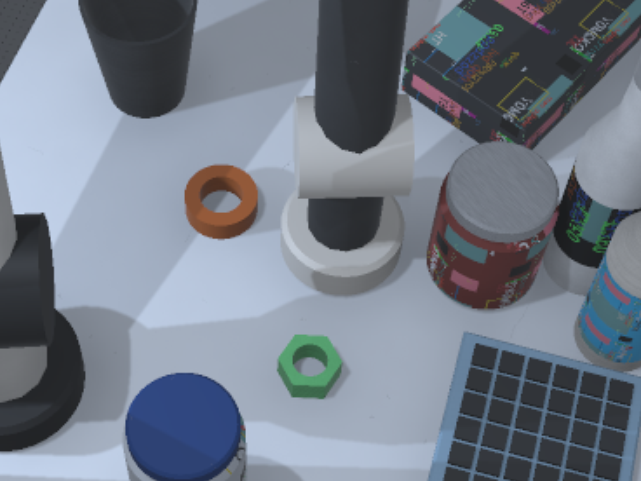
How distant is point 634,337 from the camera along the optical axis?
3.005ft

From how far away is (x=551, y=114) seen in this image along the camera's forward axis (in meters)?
1.037

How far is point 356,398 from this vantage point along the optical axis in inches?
37.07

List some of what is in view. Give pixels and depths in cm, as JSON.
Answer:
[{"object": "bottle", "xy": [617, 168], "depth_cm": 86.8}, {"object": "cup", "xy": [141, 14], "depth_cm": 104.9}]

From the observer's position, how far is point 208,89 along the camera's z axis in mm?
1075

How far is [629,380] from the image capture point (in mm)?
943

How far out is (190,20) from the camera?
97.7cm

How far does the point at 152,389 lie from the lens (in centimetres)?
77.8

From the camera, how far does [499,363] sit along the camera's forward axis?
945 millimetres
